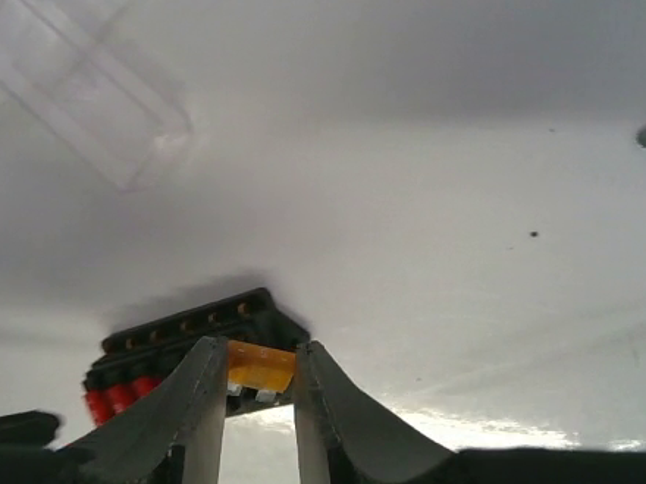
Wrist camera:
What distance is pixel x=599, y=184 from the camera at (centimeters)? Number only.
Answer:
20.5
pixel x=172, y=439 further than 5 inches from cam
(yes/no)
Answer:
no
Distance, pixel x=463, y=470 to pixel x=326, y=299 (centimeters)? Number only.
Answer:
21.0
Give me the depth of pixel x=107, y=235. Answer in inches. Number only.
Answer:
10.5
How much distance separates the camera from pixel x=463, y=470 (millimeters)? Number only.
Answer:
33
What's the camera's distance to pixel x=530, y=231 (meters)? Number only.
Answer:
0.214
